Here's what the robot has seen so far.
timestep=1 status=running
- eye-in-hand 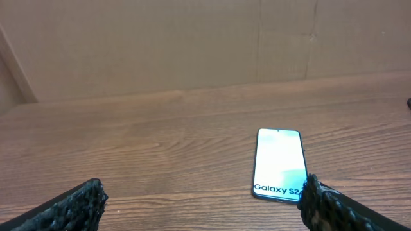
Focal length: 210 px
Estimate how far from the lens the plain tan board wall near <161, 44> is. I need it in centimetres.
~53.3 centimetres
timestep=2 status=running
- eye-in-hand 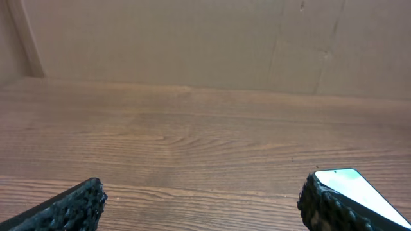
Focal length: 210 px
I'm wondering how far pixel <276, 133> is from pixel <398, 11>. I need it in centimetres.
~44.4 centimetres
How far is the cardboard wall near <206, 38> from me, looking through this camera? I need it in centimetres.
~55.0 centimetres
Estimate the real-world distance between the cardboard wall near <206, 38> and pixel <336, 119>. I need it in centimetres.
~38.0 centimetres
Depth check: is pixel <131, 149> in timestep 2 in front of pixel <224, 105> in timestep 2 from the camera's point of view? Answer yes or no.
Yes
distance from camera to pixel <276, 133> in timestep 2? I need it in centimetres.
~42.8 centimetres
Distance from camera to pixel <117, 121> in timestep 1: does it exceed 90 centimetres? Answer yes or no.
No
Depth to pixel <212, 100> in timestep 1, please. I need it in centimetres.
~54.8 centimetres
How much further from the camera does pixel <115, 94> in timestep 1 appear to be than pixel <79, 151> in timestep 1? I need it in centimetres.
~18.5 centimetres
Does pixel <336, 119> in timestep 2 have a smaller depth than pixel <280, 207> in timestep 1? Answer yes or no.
No
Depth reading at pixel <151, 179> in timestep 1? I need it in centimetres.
~32.6 centimetres
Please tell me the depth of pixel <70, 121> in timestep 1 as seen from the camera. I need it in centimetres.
~51.6 centimetres
